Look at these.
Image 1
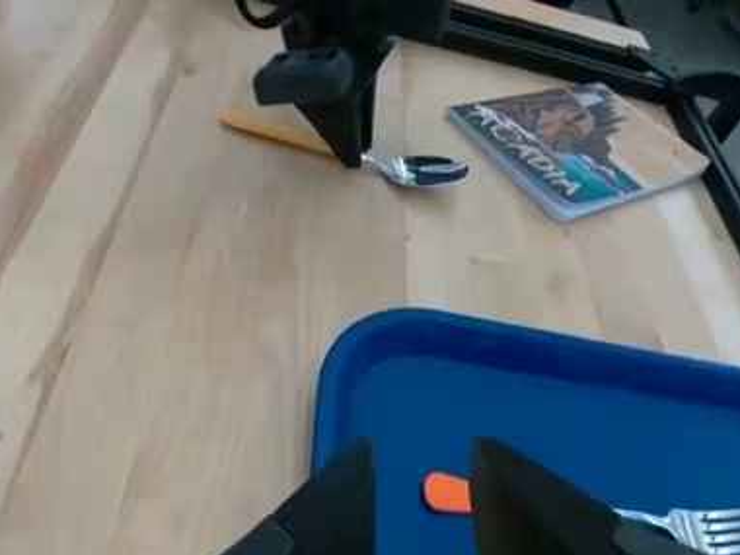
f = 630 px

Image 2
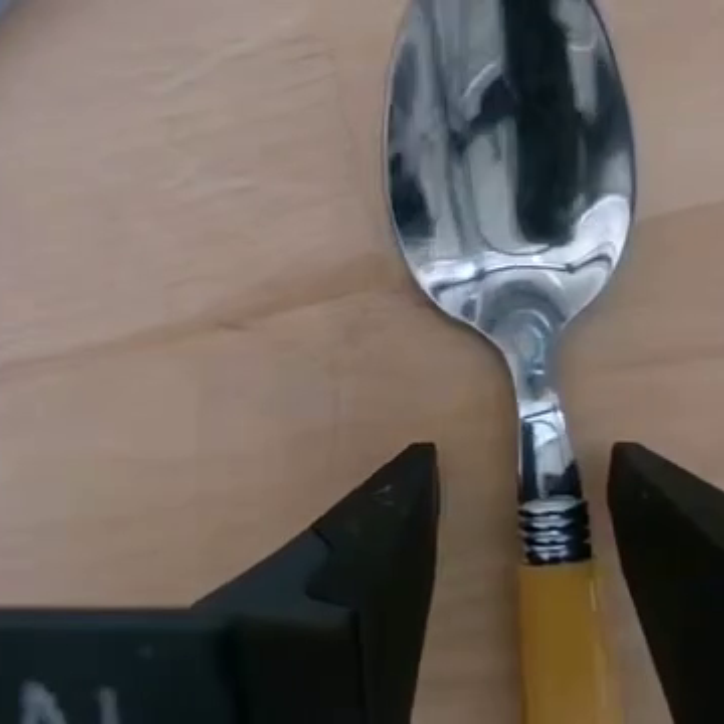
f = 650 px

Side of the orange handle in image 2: right.
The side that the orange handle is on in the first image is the left.
